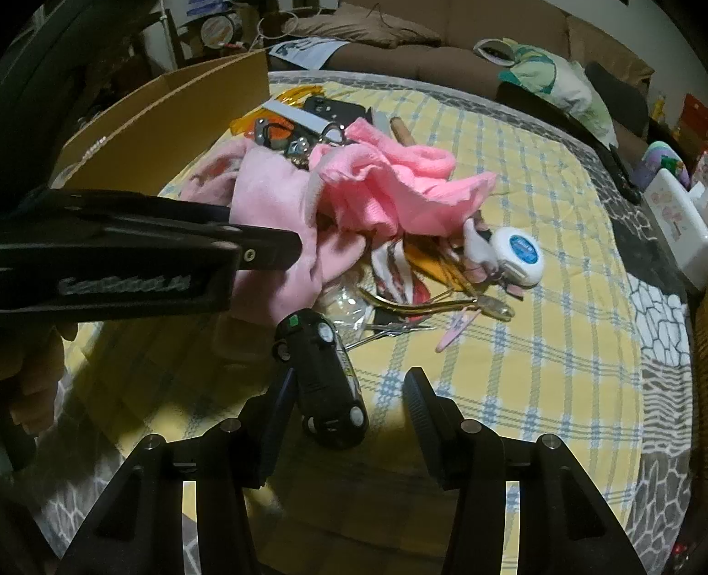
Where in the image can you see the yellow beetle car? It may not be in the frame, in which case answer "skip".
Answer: skip
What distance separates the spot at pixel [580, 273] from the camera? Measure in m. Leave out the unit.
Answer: 0.182
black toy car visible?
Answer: Yes
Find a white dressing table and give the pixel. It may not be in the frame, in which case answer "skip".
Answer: skip
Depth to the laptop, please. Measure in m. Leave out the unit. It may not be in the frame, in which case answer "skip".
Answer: skip
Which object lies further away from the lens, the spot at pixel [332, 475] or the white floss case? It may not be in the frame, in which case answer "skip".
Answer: white floss case
